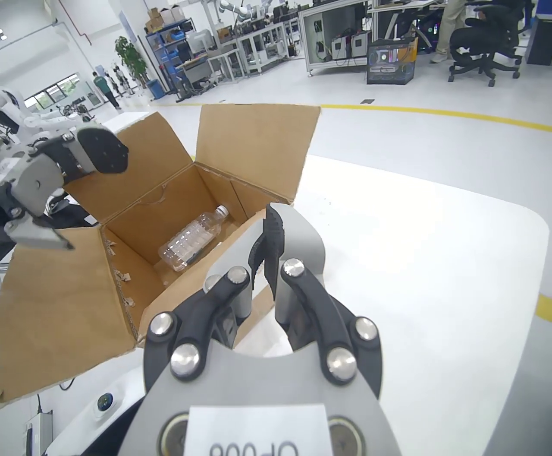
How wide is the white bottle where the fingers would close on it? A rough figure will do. The white bottle: about 6 centimetres.
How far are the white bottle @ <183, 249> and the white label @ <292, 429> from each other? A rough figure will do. Somewhere around 45 centimetres.
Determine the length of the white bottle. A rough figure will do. Looks like 17 centimetres.
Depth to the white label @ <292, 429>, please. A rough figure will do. About 5 centimetres from the camera.
